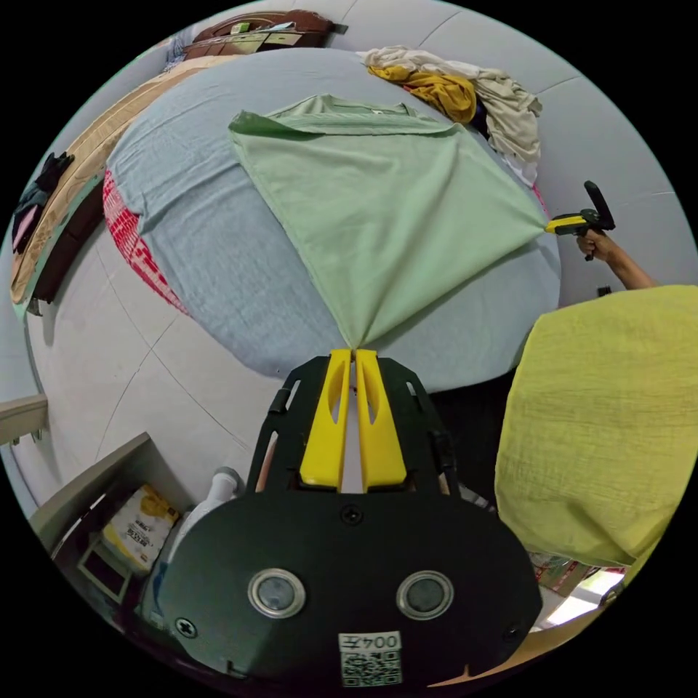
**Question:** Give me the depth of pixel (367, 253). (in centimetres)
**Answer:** It's 20.4 cm away.

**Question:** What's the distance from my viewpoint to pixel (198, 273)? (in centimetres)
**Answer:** Somewhere near 16.0 cm.

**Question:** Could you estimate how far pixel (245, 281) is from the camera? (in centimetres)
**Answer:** Roughly 17.5 cm.

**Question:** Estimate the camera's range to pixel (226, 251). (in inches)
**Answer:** Roughly 6.6 in from the viewpoint.

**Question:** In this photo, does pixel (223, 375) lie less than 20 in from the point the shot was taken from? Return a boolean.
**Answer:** False

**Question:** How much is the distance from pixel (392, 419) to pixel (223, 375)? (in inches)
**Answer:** Close to 40.6 in.

